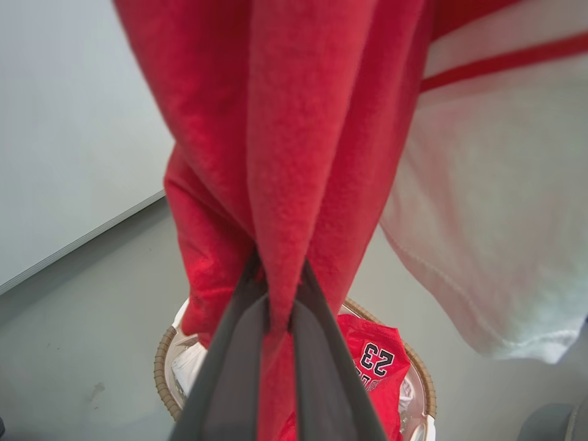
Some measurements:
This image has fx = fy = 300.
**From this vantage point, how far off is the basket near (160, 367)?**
0.358 metres

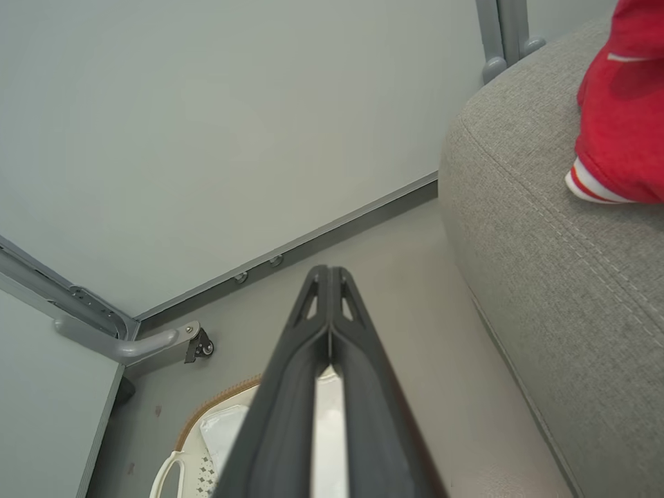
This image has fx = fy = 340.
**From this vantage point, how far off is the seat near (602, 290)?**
0.184 metres

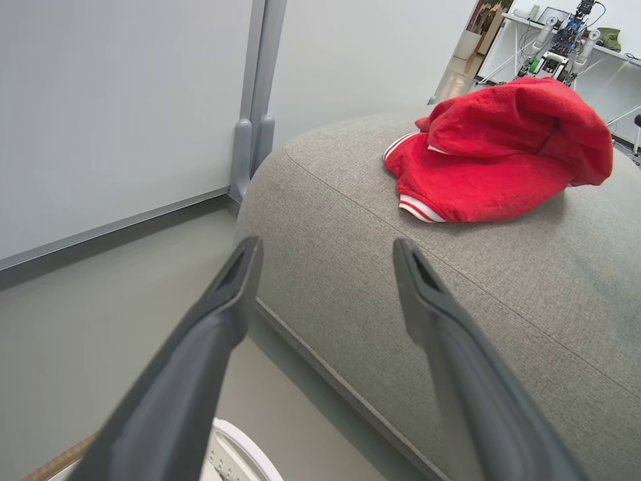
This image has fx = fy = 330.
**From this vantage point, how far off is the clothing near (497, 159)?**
0.330 metres

